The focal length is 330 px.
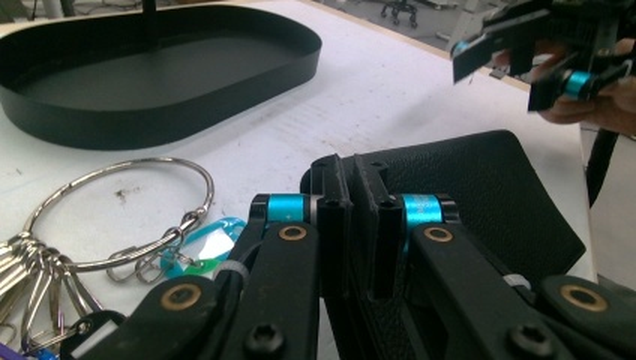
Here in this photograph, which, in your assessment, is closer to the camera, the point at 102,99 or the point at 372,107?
the point at 102,99

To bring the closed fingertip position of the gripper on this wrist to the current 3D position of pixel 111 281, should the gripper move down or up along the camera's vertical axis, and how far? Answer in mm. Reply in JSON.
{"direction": "down", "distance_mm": 39}

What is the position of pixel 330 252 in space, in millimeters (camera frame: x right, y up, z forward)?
(3, -19, 83)

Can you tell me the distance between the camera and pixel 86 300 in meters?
0.129

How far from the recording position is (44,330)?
0.123 m

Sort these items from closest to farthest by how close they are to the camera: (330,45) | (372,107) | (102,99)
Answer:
(102,99) < (372,107) < (330,45)

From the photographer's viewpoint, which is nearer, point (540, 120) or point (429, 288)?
point (429, 288)

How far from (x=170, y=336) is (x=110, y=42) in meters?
0.342

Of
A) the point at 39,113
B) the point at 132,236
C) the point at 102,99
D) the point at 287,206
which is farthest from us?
the point at 102,99

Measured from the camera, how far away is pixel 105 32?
29.6cm

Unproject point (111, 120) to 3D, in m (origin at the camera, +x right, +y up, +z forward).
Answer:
(-0.125, 0.036, 0.196)

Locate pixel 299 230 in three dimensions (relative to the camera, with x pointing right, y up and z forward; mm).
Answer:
(-4, -12, 75)

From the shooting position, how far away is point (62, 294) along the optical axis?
5.14 inches

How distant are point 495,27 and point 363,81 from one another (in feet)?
0.496

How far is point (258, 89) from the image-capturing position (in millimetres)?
278

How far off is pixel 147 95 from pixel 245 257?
245 millimetres

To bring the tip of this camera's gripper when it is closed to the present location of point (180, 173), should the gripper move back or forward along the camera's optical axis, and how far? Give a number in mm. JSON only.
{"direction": "forward", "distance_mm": 94}

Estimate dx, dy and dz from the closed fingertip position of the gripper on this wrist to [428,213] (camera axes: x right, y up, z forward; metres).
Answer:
(0.019, -0.001, -0.029)

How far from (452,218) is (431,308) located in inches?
1.02

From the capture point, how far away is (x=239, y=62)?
34.9cm

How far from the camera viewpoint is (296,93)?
1.049ft

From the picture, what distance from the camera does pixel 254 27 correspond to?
408 mm

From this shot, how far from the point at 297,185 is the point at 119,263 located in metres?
0.114

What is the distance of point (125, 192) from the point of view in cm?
18.7

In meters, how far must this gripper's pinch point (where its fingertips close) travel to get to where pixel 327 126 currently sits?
0.180

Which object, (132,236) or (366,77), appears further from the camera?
(366,77)

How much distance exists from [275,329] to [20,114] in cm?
23.8
